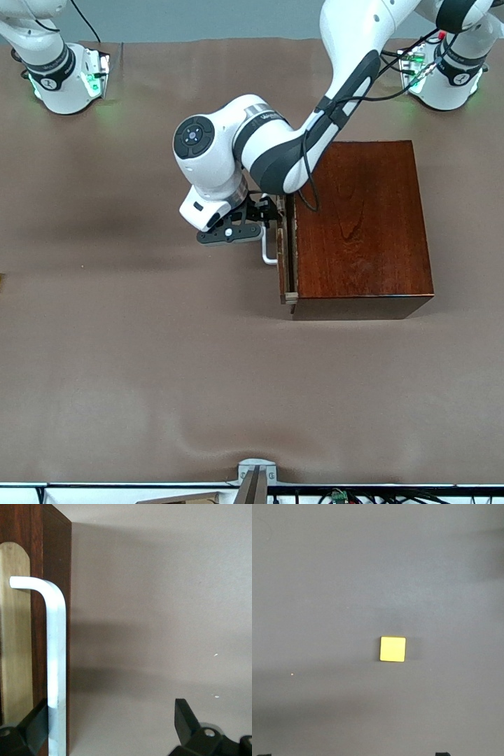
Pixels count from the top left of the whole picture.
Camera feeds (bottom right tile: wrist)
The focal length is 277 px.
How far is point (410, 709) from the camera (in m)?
0.631
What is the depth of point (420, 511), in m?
0.577
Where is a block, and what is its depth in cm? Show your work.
Location: (392, 649)
Endpoints: (379, 648), (405, 650)
Apparent size = √((405 - 379)² + (650 - 648)²) = 26 px
Actual size ≈ 5.2 cm
Depth = focal length × actual size / apparent size = 277 × 5.2 / 26 = 55.4 cm
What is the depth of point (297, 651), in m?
0.624
